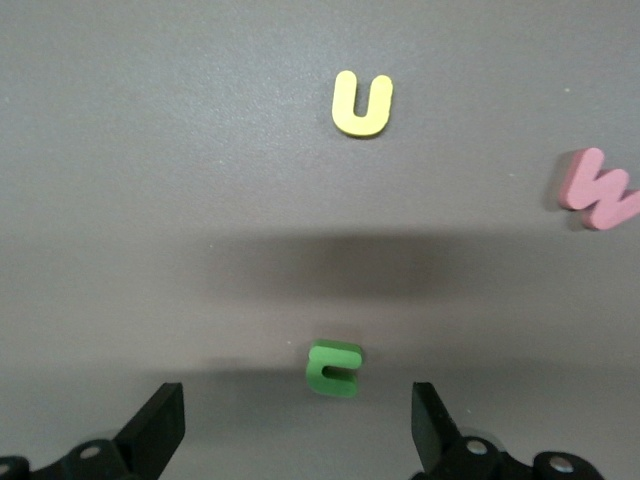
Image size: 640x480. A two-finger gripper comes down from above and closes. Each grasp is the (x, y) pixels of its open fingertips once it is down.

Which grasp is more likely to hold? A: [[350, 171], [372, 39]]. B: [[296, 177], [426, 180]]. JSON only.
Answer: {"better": "A", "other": "misses"}

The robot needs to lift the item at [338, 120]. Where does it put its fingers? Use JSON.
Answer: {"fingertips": [[306, 104], [416, 111]]}

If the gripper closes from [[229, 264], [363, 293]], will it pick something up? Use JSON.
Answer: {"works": false, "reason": "misses"}

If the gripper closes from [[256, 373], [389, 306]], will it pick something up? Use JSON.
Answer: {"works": false, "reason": "slips"}

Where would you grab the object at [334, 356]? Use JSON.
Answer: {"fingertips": [[283, 360], [381, 373]]}

